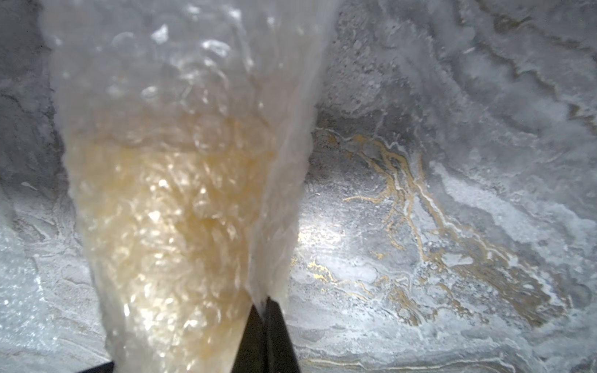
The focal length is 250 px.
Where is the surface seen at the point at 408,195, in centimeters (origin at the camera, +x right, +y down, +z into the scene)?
(6.2, 0.4, 15.0)

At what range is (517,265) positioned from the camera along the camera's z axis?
0.157 metres

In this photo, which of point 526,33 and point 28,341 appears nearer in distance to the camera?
point 526,33

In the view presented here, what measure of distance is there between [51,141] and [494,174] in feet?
0.921

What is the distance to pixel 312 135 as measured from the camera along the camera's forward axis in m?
0.143

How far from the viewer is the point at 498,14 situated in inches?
4.90

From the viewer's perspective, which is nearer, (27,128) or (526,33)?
(526,33)

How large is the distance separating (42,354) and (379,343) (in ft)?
1.013

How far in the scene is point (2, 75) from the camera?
5.65 inches

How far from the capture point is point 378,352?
0.182m

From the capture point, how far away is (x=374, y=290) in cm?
16.8

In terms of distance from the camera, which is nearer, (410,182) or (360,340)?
(410,182)

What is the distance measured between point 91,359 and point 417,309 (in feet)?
0.923

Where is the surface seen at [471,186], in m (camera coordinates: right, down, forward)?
(0.094, 0.000, 0.146)

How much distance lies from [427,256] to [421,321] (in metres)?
0.044

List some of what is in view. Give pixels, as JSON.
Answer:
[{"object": "bubble wrap", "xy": [272, 229]}]

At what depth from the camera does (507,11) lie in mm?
124

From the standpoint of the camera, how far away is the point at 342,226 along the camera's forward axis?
0.157 m
